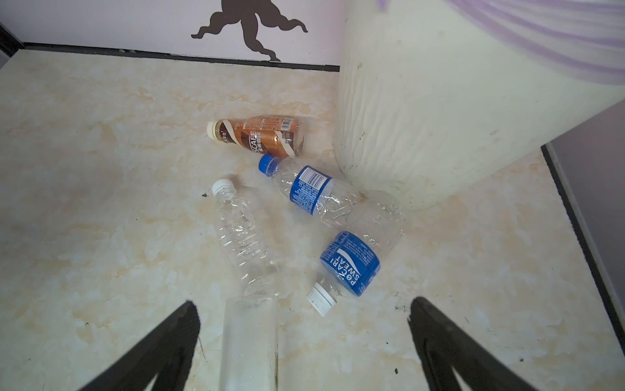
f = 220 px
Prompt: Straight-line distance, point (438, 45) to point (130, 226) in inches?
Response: around 16.6 inches

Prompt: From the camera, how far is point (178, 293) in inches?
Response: around 11.7 inches

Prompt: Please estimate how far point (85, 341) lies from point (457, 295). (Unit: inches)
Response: around 19.0 inches

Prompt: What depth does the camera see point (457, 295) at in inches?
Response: around 11.5 inches

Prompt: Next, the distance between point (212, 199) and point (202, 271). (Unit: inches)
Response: around 4.0 inches

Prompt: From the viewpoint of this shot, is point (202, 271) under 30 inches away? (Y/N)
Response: Y

